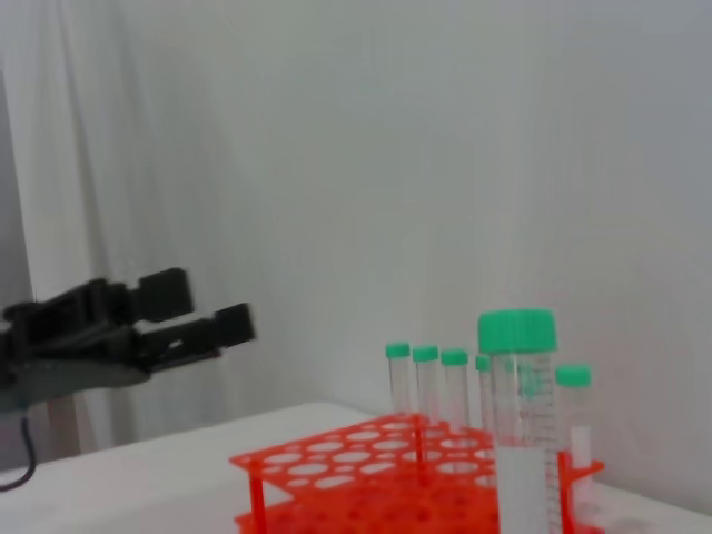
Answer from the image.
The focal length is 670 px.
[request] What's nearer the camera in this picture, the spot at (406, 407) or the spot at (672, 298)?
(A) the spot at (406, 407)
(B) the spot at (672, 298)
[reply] B
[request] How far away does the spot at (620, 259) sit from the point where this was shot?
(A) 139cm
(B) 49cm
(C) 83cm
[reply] B
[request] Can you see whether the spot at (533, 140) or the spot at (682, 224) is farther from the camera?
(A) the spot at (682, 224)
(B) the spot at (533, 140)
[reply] B
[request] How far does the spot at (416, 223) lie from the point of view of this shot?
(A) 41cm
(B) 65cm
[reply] B
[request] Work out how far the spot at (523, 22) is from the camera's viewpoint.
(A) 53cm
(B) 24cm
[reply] A
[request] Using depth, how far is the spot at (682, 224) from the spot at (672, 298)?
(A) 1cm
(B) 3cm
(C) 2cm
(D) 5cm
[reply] D
